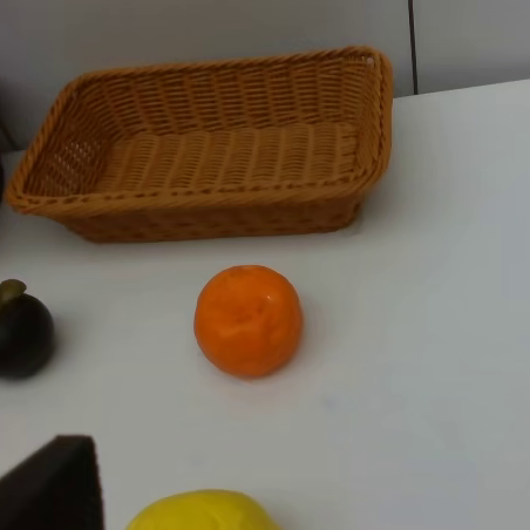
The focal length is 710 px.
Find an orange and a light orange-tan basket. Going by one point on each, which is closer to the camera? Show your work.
Orange: at (247, 317), depth ≈ 44.5 cm
Light orange-tan basket: at (269, 145), depth ≈ 64.6 cm
Comparison: 44.5 < 64.6
Closer: orange
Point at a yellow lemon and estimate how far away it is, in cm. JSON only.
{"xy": [201, 527], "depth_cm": 34.5}
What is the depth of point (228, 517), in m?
0.349
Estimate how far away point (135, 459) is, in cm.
44.1
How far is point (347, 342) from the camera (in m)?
0.483
